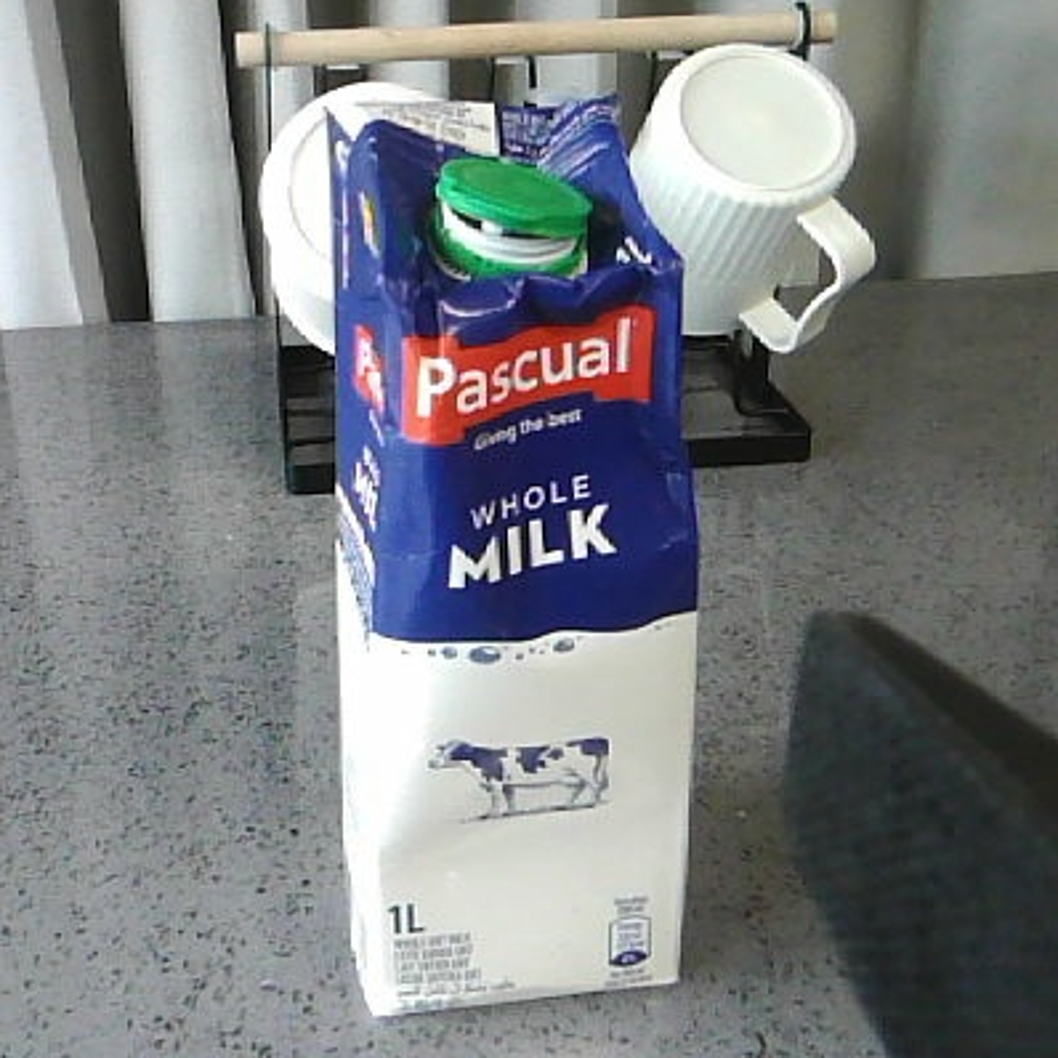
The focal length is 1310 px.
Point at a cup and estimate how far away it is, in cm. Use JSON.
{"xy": [745, 147], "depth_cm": 48.2}
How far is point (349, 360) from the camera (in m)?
0.28
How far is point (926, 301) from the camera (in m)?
0.72
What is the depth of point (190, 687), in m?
0.42
